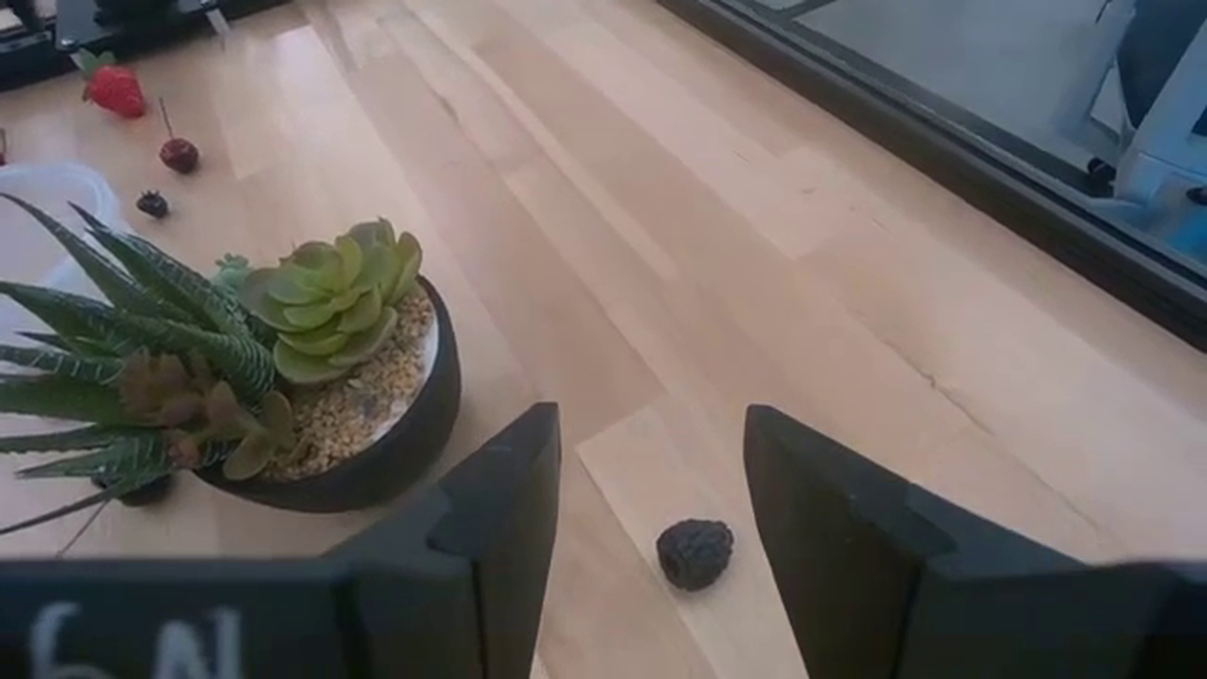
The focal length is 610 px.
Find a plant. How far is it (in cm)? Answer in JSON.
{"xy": [325, 298], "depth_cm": 21.2}
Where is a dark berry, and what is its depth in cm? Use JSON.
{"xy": [698, 540], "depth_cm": 21.1}
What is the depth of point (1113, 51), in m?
1.017
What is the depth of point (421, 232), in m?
0.342
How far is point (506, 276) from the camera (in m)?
0.315
